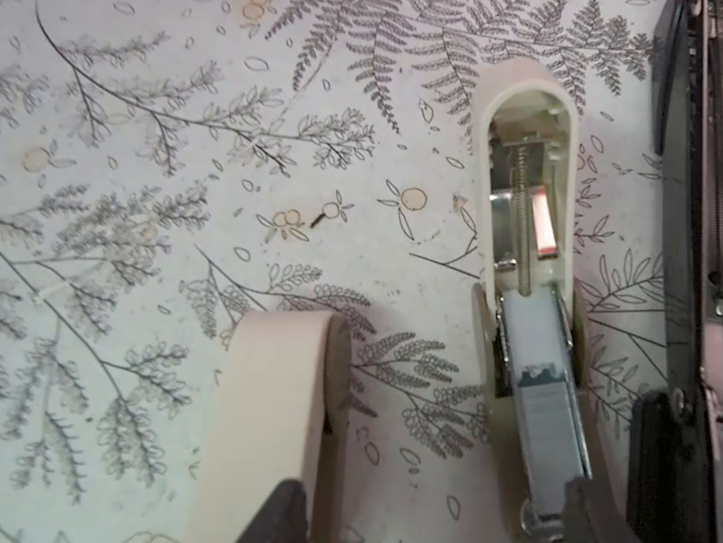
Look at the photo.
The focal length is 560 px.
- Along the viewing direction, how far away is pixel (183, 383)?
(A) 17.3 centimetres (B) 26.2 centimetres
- (A)
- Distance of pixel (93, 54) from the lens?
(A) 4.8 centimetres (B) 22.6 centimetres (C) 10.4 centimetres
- (B)
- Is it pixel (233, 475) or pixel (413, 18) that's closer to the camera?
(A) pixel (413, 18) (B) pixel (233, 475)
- (B)
